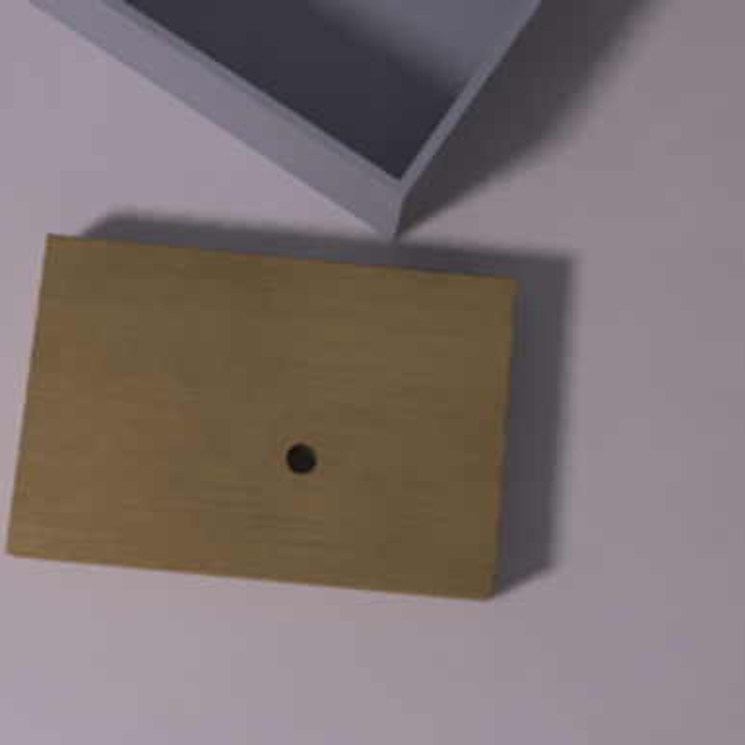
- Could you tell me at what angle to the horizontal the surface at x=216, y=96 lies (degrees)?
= 90
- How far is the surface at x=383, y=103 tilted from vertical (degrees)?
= 90
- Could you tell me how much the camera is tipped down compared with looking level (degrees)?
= 78
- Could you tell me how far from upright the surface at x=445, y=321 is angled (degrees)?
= 90
